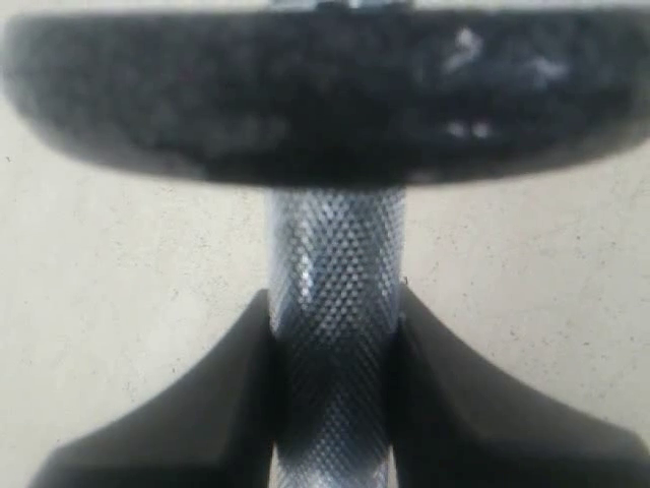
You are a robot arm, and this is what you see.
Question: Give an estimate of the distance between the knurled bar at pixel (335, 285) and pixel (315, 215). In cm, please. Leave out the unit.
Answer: 1.3

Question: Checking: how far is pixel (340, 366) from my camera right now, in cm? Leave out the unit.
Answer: 9.4

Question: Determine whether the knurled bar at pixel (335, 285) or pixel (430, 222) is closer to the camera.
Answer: knurled bar at pixel (335, 285)

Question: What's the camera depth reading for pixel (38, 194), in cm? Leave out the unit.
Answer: 32.8

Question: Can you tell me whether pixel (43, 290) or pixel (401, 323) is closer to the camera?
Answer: pixel (401, 323)

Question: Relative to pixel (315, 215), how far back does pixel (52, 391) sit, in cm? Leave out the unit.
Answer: 19.2

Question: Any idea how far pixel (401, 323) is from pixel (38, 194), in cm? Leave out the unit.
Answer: 30.6

